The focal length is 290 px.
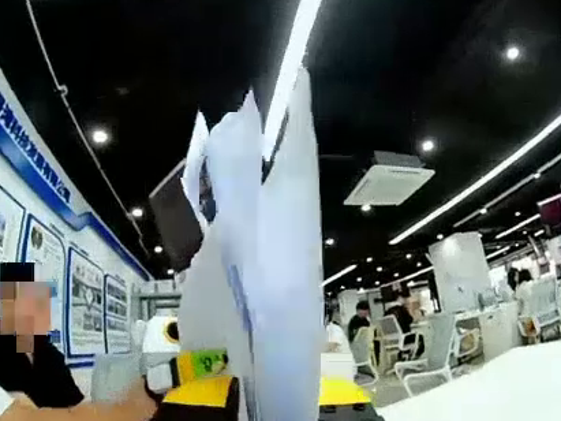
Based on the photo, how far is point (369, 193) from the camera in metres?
3.518

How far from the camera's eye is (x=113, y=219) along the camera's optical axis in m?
3.794

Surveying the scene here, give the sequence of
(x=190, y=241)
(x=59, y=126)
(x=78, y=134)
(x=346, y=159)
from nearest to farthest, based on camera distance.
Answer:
(x=190, y=241)
(x=59, y=126)
(x=78, y=134)
(x=346, y=159)

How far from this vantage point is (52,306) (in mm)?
1756

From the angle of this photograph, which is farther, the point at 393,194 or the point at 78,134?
the point at 393,194

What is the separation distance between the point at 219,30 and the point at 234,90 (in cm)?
64.1

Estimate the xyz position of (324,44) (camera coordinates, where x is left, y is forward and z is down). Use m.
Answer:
(-0.363, 2.034, -1.354)

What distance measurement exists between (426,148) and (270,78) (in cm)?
186.2

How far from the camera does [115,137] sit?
8.475ft

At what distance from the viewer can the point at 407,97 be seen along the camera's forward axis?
8.474 feet

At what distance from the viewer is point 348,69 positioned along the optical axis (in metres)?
2.272

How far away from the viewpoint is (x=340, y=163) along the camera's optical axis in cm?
349.2

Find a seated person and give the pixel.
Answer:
[33,353]

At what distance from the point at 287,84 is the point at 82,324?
2.943 m

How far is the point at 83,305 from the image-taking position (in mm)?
2409

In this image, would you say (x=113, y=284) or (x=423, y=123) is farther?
(x=113, y=284)

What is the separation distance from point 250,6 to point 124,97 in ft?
4.452

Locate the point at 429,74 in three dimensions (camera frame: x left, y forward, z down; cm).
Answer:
(-144.0, 230.1, -135.9)
